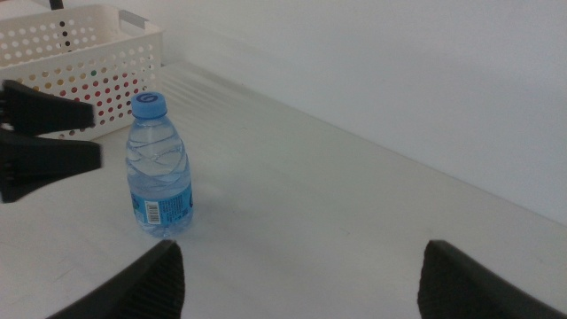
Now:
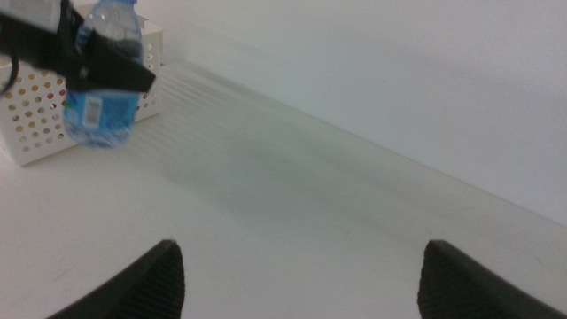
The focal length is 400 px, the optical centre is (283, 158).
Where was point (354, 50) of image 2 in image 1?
[354, 49]
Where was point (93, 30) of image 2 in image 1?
moved
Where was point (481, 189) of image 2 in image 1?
[482, 189]
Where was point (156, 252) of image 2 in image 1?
on the gripper
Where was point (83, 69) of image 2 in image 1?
moved
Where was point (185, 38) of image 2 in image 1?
[185, 39]
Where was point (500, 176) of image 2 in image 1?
[502, 176]
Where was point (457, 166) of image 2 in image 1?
[458, 166]
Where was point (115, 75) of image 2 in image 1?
moved
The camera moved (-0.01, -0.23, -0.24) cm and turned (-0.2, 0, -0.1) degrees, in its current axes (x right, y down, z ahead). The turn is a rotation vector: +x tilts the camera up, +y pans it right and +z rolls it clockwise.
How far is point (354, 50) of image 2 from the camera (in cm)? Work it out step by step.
Same point in image 1: (354, 49)
Lens distortion: small
With the camera's turn undone = (354, 49) rotated by (0.2, 0, 0.1) degrees = (354, 48)
Parallax in y = 48 - 50 = -2 px, too small to triangulate
Depth by eye ≈ 63.2 cm
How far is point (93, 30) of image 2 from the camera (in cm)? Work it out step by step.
Same point in image 1: it moved, so can't triangulate
Depth by eye ≈ 33.5 cm
